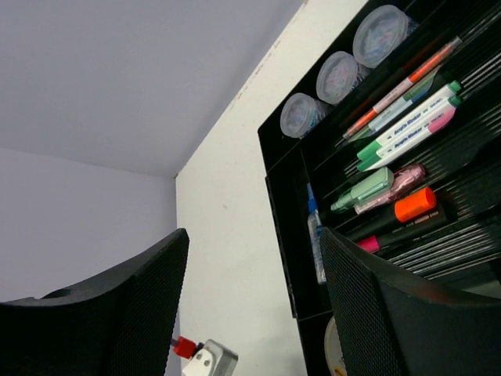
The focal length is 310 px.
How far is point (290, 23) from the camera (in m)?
0.560
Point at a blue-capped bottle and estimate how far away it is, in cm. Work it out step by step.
Location: (314, 218)
Edge pixels: (307, 185), (324, 282)
Size in pixels = √((324 − 307)² + (282 − 185)²) = 98 px
Physical size ≈ 12.8 cm
Distance from the camera = focal length × physical size / size in pixels = 310 × 12.8 / 98 = 40.5 cm
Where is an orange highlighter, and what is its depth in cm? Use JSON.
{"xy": [428, 66], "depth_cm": 31.0}
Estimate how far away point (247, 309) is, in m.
0.544
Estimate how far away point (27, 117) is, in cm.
71.6
